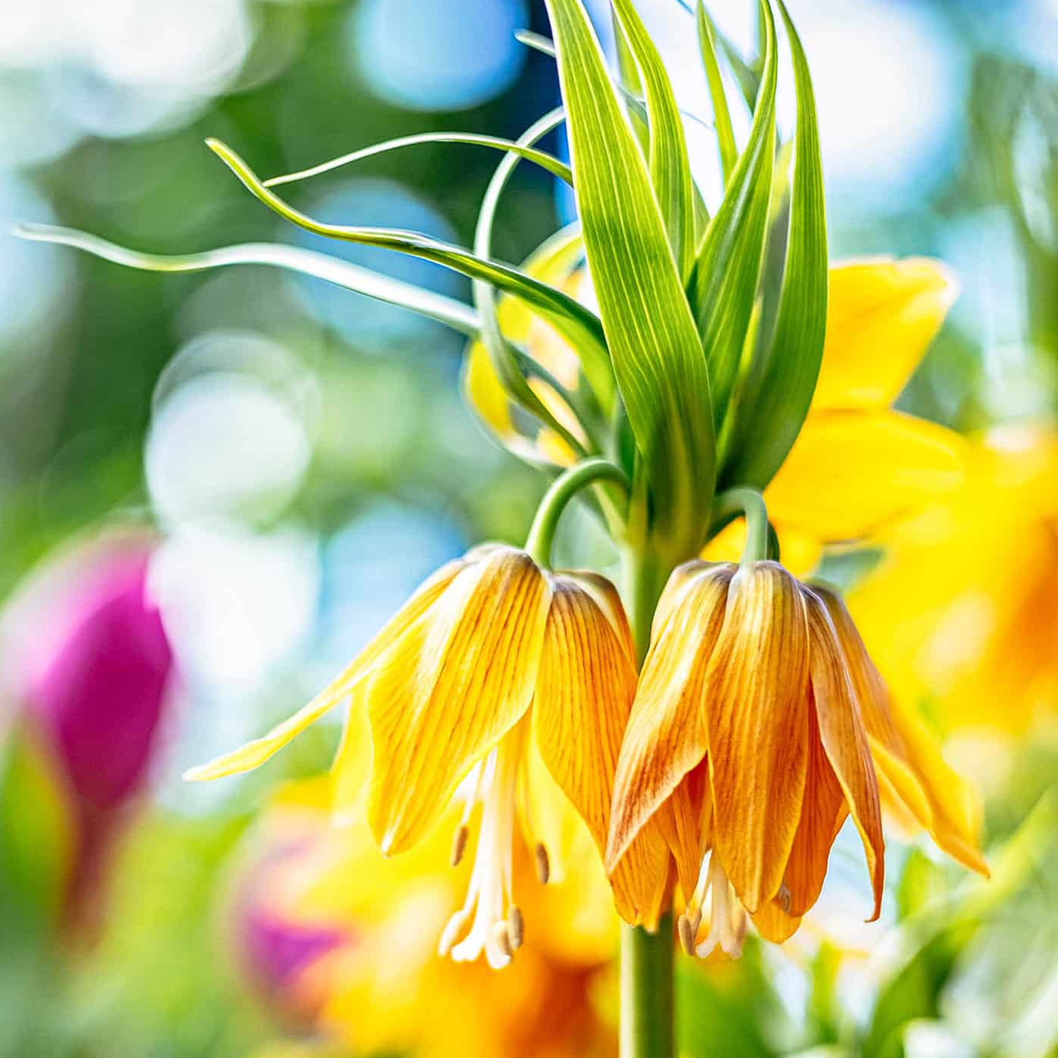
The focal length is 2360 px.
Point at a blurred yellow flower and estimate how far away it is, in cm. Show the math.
Location: (841, 424)
Edge pixels: (470, 355), (963, 444)
Apparent span = √((963 − 470)² + (444 − 355)²) = 501 px
True span ≈ 7.9 cm
Depth = focal length × true span ÷ apparent span = 2360 × 7.9 ÷ 501 = 37.2 cm
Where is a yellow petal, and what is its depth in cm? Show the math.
Location: (758, 729)
Edge pixels: (751, 911), (764, 560)
Apparent span = √((764 − 751)² + (911 − 560)²) = 351 px
True span ≈ 4.5 cm
Depth = focal length × true span ÷ apparent span = 2360 × 4.5 ÷ 351 = 30.3 cm
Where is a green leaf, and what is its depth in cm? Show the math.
Location: (797, 307)
Edge pixels: (768, 482), (782, 0)
Apparent span = √((782 − 768)² + (482 − 0)²) = 482 px
True span ≈ 6.4 cm
Depth = focal length × true span ÷ apparent span = 2360 × 6.4 ÷ 482 = 31.3 cm
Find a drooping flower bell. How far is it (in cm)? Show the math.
Location: (483, 724)
Edge pixels: (441, 948), (536, 562)
Apparent span = √((536 − 441)² + (948 − 562)²) = 398 px
True span ≈ 5.4 cm
Depth = focal length × true span ÷ apparent span = 2360 × 5.4 ÷ 398 = 32.0 cm
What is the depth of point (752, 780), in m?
0.305
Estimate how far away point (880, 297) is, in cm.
37.2
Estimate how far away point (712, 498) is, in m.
0.314
